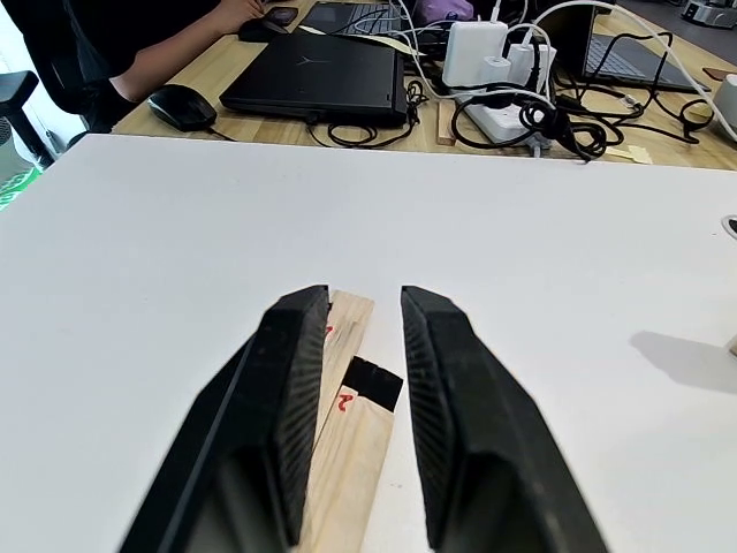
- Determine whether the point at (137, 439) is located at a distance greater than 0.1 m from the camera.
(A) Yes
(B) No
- A
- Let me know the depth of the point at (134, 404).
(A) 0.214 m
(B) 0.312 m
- A
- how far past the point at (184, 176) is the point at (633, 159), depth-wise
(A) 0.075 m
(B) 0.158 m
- A
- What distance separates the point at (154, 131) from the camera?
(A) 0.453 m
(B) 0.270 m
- A
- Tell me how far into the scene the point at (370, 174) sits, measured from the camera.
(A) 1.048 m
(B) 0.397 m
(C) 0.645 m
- B
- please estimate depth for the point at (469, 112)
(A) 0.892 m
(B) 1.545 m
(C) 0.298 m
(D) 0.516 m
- D
